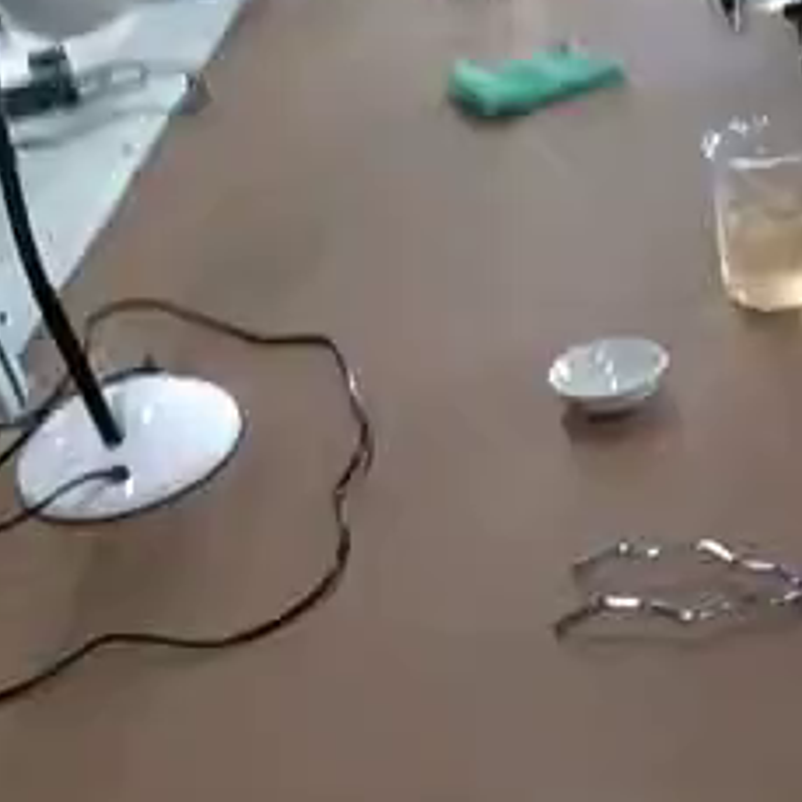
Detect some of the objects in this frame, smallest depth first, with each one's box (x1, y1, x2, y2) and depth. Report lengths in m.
small white bowl: [550, 336, 669, 417], 0.765 m
green cloth: [448, 46, 623, 119], 1.244 m

